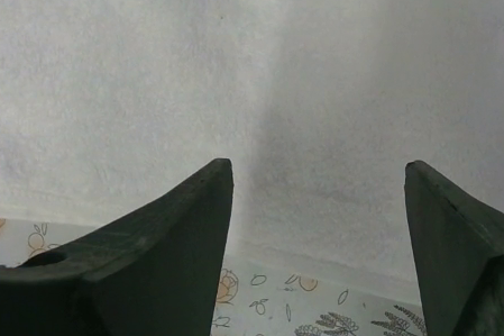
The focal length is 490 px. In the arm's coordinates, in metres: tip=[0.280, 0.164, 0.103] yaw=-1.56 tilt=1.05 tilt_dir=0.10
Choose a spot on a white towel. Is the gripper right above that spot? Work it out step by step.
White towel: pixel (177, 2)
Spot straight below the gripper: (349, 177)
Gap right in the image ≈ -0.097 m
Gap up in the image ≈ 0.098 m
Image right, in the arm's axes = (cos(yaw), sin(yaw)) = (cos(-1.56), sin(-1.56)) = (0.011, -1.000)
Image up, in the arm's axes = (-sin(yaw), cos(yaw)) = (1.000, 0.011)
Move = gap right × image right + gap up × image up = -0.097 × (0.011, -1.000) + 0.098 × (1.000, 0.011) = (0.097, 0.098) m
Goal = tip + move = (0.280, 0.164) + (0.097, 0.098) = (0.377, 0.262) m
Distance to move = √(0.097² + 0.098²) = 0.138 m
Lined up (within 0.02 m)? 0.138 ≥ 0.02, so no
